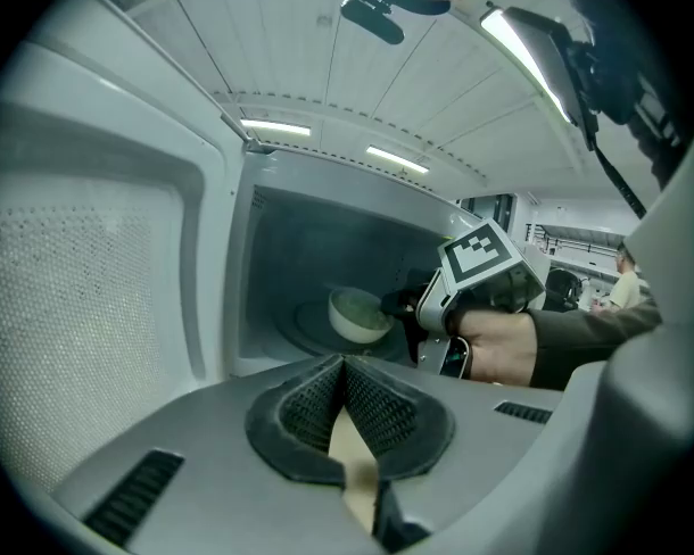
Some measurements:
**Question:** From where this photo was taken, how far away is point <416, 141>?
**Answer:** Point <416, 141> appears at a camera distance of 92.4 in.

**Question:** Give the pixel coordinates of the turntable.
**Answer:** <306, 324>

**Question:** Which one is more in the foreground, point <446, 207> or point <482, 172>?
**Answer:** Point <446, 207> and point <482, 172> differ in depth, and the closer of them is point <446, 207>.

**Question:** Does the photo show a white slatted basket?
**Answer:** no

